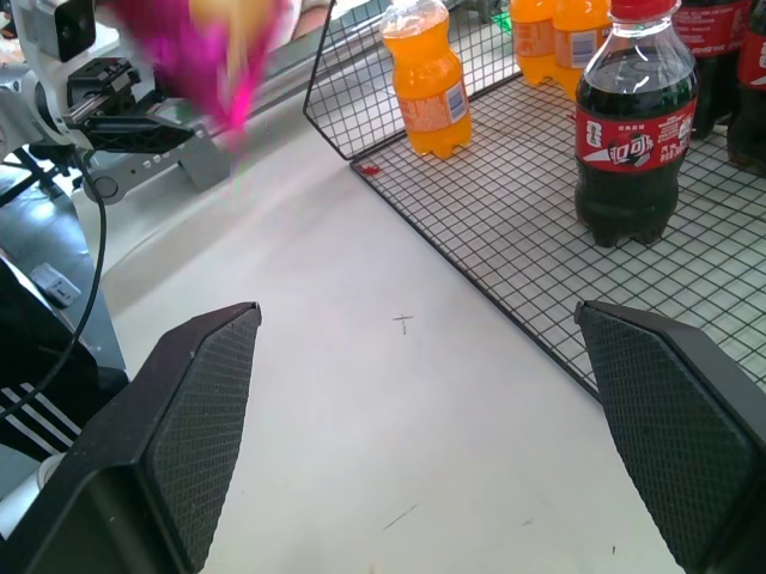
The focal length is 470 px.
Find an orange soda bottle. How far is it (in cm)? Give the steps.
Position in the image: (429, 86)
Edge pixels: (393, 85), (460, 70)
Size in the image = sqrt((460 - 393)^2 + (85 - 70)^2) = 69 px
Physical size: about 5.8 cm
Depth = focal length * physical size / size in the image = 470 * 5.8 / 69 = 39.5 cm
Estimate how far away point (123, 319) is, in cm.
41.7
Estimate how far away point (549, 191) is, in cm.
37.3
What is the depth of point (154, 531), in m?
0.059
